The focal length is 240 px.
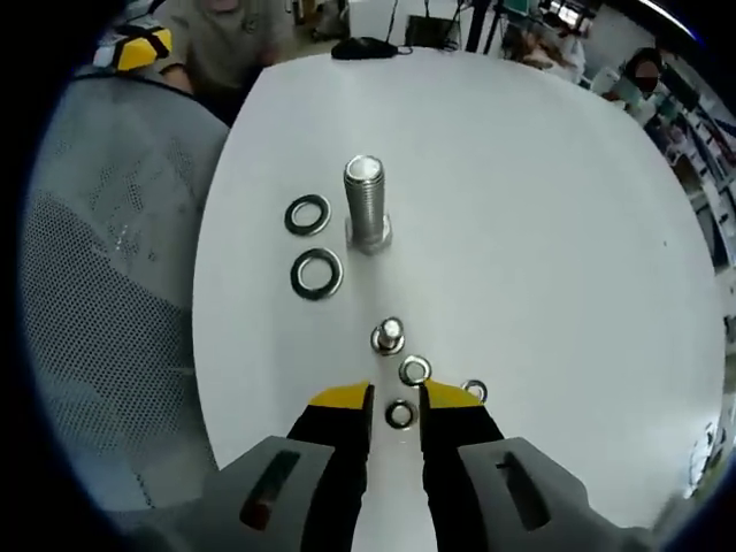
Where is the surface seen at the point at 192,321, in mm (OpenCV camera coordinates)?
(-154, 36, 153)

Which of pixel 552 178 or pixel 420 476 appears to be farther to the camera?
pixel 552 178

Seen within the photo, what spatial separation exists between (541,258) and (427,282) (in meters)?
0.10

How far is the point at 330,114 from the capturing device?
8.78 inches

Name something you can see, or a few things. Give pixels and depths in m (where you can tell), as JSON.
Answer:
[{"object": "white table", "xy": [541, 207], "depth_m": 0.183}, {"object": "small bolt", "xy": [389, 336]}, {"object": "mesh chair", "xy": [104, 288]}, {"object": "threaded stud", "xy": [366, 211], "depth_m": 0.125}]

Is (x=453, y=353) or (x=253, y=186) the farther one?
(x=253, y=186)

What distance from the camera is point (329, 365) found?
0.14 m

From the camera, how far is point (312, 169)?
0.633 feet

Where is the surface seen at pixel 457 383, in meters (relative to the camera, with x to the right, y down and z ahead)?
(0.047, 0.066, 0.137)

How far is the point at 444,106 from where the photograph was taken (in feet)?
0.76

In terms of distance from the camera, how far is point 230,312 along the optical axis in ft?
0.50

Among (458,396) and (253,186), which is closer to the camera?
(458,396)

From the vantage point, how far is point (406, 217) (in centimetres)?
17.5

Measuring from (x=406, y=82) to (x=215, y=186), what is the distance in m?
0.27

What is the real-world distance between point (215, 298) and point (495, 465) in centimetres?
19.5

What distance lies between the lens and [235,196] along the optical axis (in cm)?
18.7

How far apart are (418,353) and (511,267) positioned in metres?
0.09

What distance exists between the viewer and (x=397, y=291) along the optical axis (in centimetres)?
15.7
